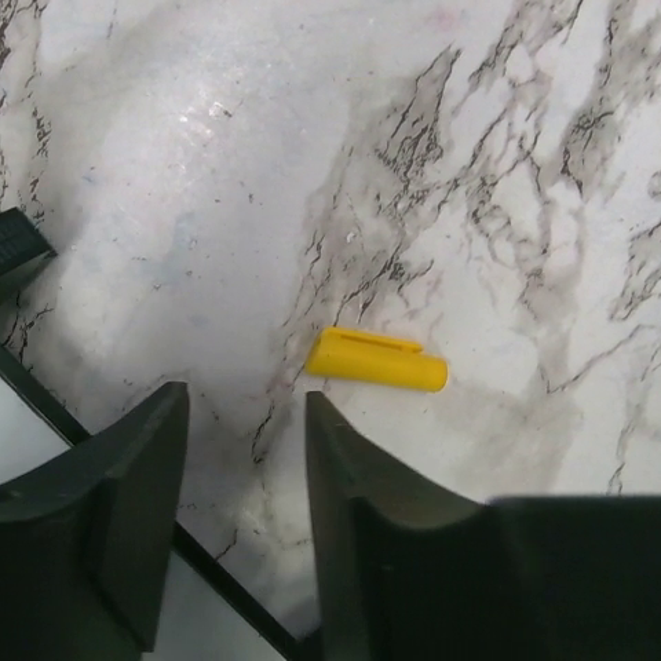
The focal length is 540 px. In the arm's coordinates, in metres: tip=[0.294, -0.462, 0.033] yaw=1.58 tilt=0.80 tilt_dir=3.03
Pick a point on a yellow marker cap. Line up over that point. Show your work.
Yellow marker cap: at (376, 361)
Where the gripper would land: (235, 395)
Error right in the image ≈ 0.040 m
Error up in the image ≈ 0.011 m
Image right, in the arm's axes = (cos(yaw), sin(yaw)) = (cos(1.58), sin(1.58)) = (-0.009, 1.000)
Image up, in the arm's axes = (-sin(yaw), cos(yaw)) = (-1.000, -0.009)
Move = error right × image right + error up × image up = 0.040 × (-0.009, 1.000) + 0.011 × (-1.000, -0.009) = (-0.011, 0.040) m
Goal = tip + move = (0.294, -0.462) + (-0.011, 0.040) = (0.283, -0.422) m
Length of the move = √((-0.011)² + 0.040²) = 0.041 m
Already lined up (within 0.02 m)? 0.041 ≥ 0.02, so no
